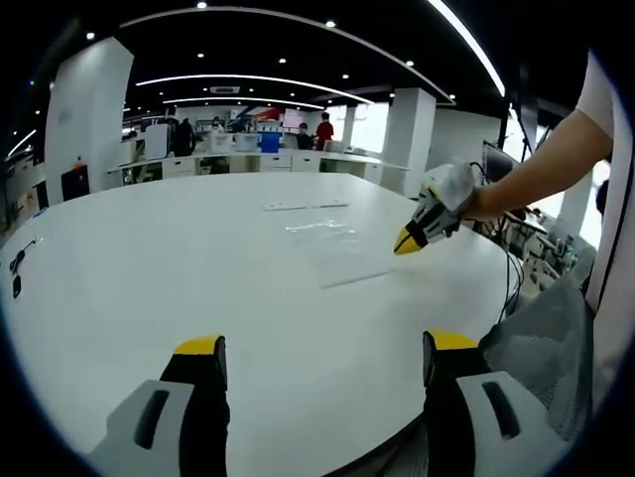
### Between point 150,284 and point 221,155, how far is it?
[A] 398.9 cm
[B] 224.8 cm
B

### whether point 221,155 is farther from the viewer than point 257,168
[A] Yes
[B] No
B

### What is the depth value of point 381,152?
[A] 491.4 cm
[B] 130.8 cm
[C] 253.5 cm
A

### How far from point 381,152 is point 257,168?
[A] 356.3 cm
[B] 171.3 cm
A

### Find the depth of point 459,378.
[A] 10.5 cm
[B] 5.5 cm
B

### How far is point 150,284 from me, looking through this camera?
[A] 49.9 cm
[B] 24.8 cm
B

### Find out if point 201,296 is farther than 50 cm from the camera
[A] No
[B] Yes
A

